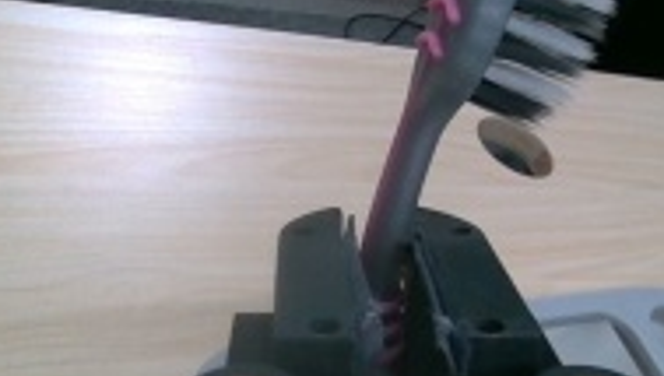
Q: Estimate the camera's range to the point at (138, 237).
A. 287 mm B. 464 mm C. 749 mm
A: A. 287 mm
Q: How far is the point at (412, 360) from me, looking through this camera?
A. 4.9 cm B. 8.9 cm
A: B. 8.9 cm
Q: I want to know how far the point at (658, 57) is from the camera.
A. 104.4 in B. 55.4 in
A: B. 55.4 in
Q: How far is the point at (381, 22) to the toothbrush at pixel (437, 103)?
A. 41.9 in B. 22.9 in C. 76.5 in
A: C. 76.5 in
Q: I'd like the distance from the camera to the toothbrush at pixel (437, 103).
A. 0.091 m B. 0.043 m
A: A. 0.091 m
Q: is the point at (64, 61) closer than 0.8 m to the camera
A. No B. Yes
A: B. Yes
